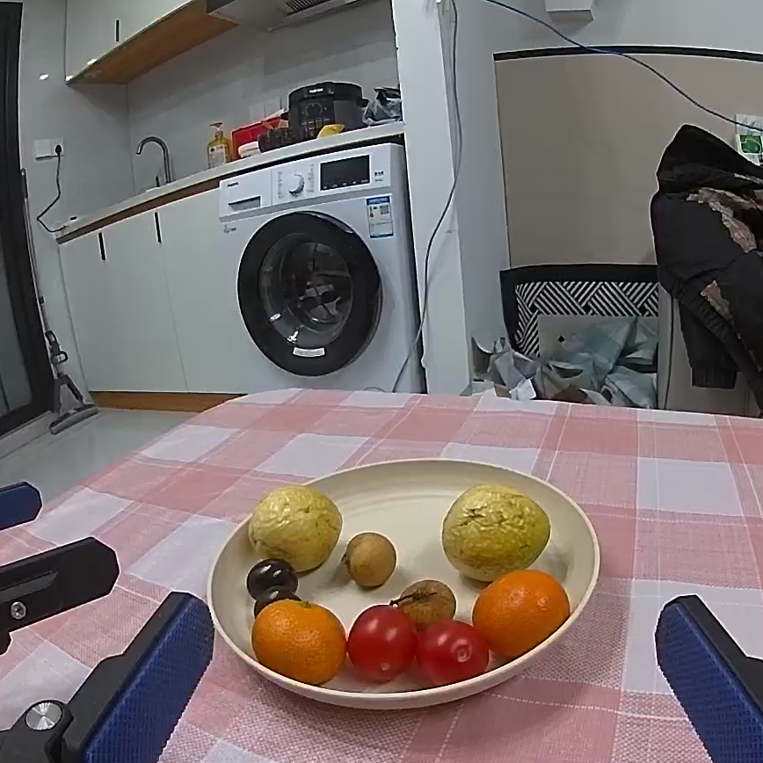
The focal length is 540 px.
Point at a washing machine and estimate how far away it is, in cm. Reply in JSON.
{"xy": [294, 290], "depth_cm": 161.1}
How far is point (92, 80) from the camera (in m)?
1.726
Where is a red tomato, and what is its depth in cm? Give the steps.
Pixel: (382, 635)
Edges: (356, 617), (406, 667)
Apparent size = sqrt((406 - 356)^2 + (667 - 617)^2) = 71 px
Physical size: about 2.9 cm
Depth = focal length * physical size / apparent size = 540 * 2.9 / 71 = 22.1 cm
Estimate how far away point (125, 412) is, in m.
2.123
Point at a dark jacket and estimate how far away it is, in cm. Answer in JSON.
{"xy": [739, 266], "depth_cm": 83.6}
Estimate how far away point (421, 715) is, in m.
0.200
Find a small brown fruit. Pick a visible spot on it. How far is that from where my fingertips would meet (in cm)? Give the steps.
Where the fingertips would meet: pixel (439, 601), depth: about 12.9 cm
Small brown fruit: pixel (367, 560), depth: about 26.4 cm
Ahead = object depth - fingertip depth = 26.4 - 12.9 = 13.5 cm
Right of the fingertips: about -3.5 cm
Down from the fingertips: about 1.7 cm
Distance = sqrt(ahead^2 + right^2 + down^2) = sqrt(13.5^2 + (-3.5)^2 + 1.7^2) = 14.0 cm
